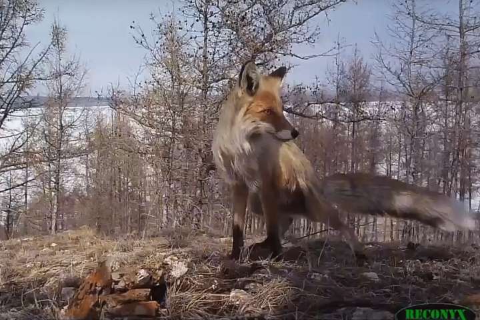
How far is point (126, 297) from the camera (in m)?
2.156
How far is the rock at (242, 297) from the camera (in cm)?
230.1
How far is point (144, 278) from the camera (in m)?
2.311
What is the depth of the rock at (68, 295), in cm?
233.6
